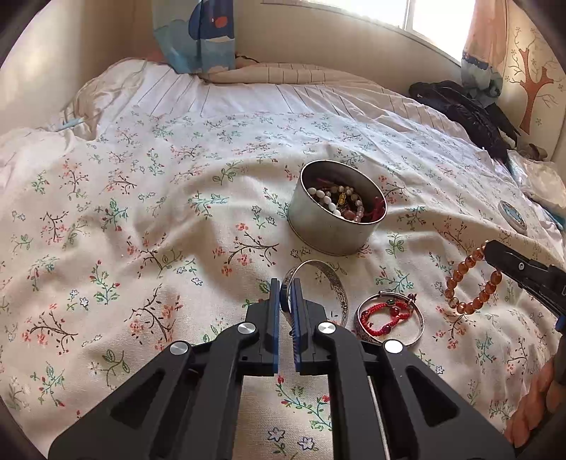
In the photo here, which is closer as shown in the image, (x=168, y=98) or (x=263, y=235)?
(x=263, y=235)

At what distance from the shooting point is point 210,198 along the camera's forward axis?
0.23 m

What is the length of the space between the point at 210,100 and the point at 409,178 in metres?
0.58

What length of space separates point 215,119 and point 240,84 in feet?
1.26

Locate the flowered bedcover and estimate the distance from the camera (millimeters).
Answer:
[142,230], 214 millimeters

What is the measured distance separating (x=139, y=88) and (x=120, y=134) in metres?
0.21

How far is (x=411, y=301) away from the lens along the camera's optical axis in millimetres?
175

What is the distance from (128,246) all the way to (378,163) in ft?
1.14

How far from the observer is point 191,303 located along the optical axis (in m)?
0.14

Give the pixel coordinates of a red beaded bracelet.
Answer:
(386,315)

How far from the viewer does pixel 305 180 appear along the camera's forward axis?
23.4 cm

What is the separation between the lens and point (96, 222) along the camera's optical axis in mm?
178

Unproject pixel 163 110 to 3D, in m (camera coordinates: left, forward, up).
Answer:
(0.316, 0.458, 0.322)

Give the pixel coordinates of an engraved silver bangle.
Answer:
(333, 280)

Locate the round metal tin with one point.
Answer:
(333, 212)

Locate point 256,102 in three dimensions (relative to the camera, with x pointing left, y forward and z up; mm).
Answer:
(69, 538, 362)

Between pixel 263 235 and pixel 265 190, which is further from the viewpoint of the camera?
pixel 265 190

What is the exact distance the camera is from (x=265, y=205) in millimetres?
230

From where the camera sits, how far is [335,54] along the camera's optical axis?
765 millimetres

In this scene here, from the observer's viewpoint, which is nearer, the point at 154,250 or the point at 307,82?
the point at 154,250

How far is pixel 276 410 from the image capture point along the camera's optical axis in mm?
98
